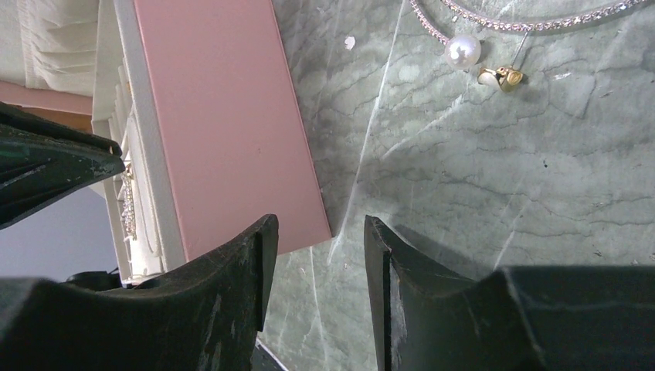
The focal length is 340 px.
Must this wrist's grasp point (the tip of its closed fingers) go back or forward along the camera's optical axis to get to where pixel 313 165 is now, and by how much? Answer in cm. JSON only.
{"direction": "forward", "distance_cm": 4.6}

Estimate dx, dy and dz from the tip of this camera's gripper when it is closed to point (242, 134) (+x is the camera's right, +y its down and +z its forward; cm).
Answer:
(-4.0, -4.4, 2.2)

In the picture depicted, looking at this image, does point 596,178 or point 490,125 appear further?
point 490,125

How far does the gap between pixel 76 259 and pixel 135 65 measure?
659mm

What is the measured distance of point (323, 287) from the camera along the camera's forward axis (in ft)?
0.67

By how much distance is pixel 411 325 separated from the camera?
0.06m

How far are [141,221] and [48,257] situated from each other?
1.840ft

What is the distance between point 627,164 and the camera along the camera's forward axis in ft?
0.28

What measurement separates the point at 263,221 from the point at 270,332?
172mm

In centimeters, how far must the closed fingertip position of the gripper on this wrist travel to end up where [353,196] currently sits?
3.1

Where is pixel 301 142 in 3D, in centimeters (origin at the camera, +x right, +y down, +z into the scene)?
(-1.8, -2.4, 19.2)

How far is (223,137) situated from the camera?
16.4cm

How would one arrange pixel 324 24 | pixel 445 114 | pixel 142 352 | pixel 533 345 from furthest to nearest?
pixel 324 24 > pixel 445 114 > pixel 142 352 > pixel 533 345

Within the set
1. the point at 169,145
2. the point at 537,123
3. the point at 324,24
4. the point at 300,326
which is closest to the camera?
the point at 537,123

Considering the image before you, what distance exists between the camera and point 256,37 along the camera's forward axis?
19.1cm

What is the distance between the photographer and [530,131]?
104mm

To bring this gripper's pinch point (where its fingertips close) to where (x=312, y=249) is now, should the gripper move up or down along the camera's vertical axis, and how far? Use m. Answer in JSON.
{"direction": "down", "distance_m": 0.022}

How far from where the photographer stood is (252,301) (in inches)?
4.13

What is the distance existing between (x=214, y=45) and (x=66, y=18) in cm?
12.2

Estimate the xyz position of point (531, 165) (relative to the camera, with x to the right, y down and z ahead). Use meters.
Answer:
(0.063, -0.006, 0.105)

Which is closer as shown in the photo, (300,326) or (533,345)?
(533,345)

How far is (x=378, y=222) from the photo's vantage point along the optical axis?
0.14m

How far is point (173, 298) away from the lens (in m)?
0.06

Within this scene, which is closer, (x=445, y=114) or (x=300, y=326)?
(x=445, y=114)

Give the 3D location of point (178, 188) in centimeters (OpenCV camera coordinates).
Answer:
(-6.8, 0.2, 14.7)

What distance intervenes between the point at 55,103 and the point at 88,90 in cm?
3.3
